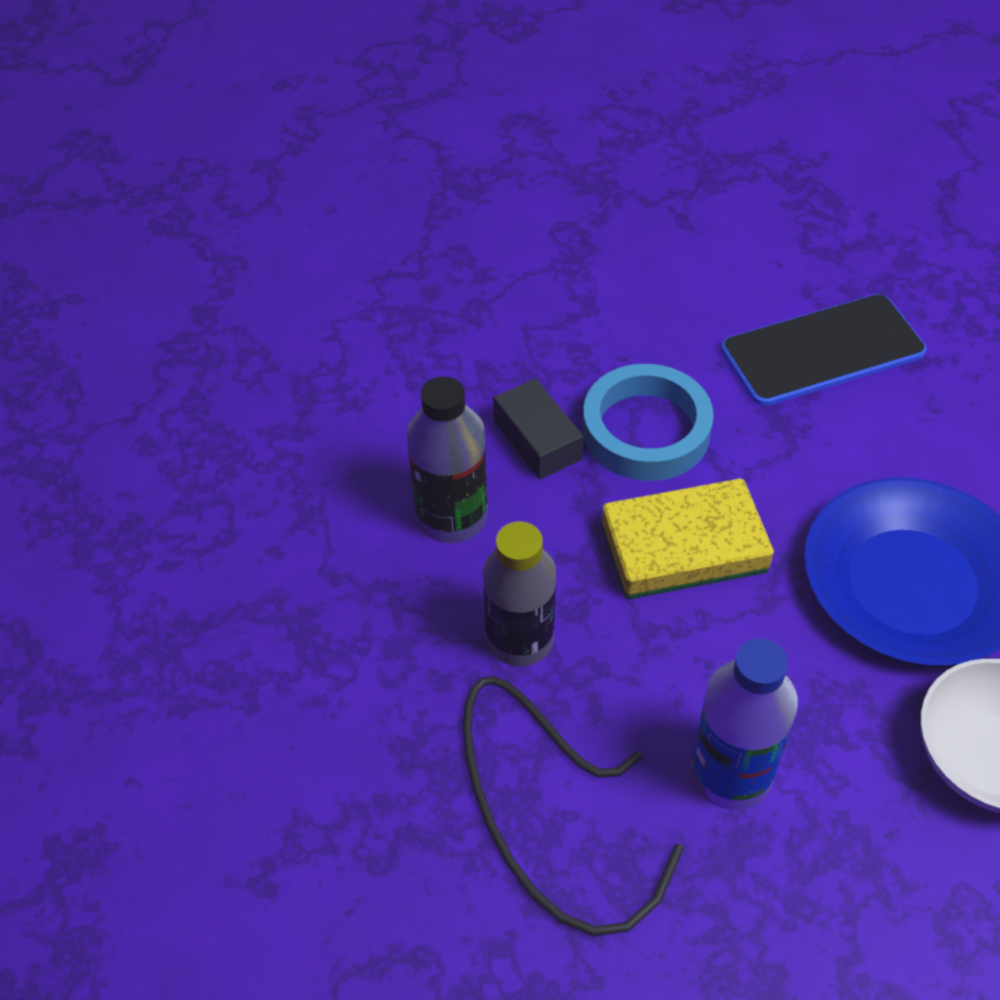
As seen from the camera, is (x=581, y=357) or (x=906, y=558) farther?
(x=581, y=357)

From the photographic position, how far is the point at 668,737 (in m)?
0.91

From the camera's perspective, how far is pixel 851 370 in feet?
3.61

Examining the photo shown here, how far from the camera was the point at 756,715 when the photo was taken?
0.79 m

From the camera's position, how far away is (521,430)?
1.04 metres

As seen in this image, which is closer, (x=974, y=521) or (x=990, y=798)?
(x=990, y=798)

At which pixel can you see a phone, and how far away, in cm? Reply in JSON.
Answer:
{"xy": [822, 349], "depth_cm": 111.4}

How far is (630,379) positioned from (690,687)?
27.1 cm

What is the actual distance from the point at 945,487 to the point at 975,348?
17.6 cm

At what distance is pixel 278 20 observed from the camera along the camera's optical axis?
4.668ft

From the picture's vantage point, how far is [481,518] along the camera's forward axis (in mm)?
1007

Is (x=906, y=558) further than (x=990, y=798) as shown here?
Yes

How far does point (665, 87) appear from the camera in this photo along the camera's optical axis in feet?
4.41

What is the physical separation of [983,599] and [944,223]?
16.20 inches

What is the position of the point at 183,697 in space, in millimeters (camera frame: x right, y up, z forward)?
(-220, -138, 935)

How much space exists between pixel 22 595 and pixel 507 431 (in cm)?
38.6

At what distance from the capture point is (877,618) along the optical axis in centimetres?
96.1

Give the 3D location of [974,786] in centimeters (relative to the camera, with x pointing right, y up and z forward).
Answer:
(31.2, -18.8, 88.2)
